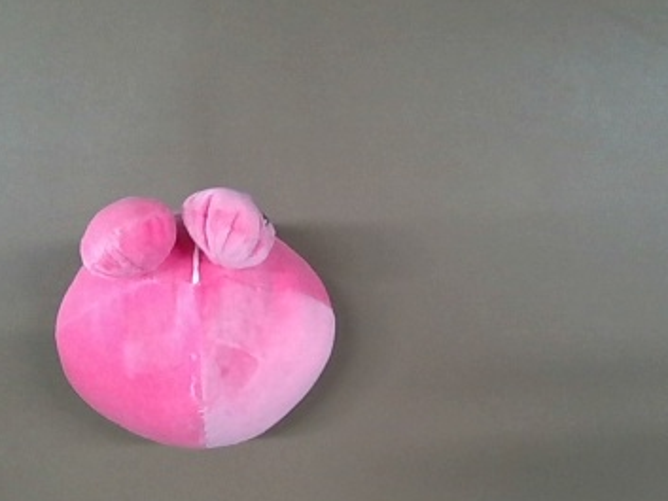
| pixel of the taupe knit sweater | not in view |
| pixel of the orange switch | can't see any orange switch |
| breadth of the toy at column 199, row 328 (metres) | 0.178 |
